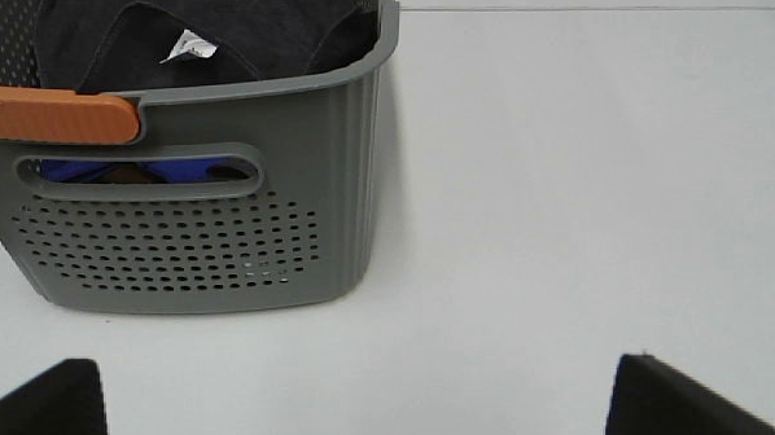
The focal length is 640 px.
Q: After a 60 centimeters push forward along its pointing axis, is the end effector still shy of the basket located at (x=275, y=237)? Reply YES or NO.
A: NO
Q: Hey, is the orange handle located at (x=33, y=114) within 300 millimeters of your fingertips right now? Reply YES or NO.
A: YES
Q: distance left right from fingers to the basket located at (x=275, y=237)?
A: left: 0.043 meters
